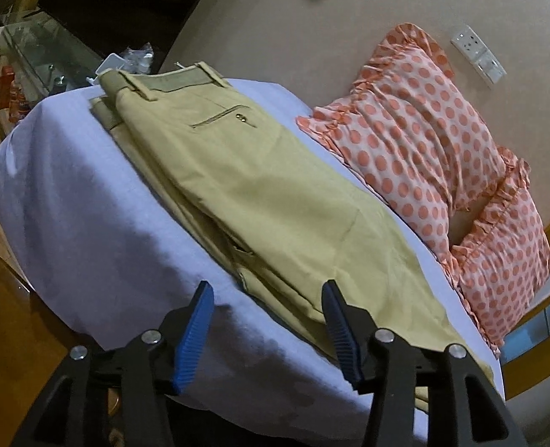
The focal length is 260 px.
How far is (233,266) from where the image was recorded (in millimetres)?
157

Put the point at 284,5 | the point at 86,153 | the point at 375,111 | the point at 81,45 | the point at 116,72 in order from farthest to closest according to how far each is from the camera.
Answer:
1. the point at 81,45
2. the point at 284,5
3. the point at 375,111
4. the point at 116,72
5. the point at 86,153

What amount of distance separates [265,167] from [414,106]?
19.10 inches

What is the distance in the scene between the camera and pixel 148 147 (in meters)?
0.153

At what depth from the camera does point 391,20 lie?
0.483 meters

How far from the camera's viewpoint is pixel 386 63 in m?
0.509

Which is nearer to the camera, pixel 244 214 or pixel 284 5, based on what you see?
pixel 244 214

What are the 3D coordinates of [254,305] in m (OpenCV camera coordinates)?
(-0.012, 0.051, 0.155)

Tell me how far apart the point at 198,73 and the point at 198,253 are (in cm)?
24.0

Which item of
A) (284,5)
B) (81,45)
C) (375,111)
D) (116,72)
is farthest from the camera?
(81,45)

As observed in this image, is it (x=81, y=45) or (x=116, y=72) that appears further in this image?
(x=81, y=45)

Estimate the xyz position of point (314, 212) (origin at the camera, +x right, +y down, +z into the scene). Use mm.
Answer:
(34, -9, 219)

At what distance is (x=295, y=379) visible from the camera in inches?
5.92

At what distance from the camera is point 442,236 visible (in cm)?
52.0

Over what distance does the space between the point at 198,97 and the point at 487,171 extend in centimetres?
69.9

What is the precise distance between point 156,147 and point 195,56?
742mm

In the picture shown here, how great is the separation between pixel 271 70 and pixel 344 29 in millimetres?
246

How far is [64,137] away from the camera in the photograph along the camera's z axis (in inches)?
5.15

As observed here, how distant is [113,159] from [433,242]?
24.18 inches

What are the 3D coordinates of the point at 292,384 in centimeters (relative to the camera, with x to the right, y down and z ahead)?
(1.3, 11.0, 15.3)

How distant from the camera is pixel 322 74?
2.011ft

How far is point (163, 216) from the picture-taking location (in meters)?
0.151

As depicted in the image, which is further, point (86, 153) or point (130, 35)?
point (130, 35)
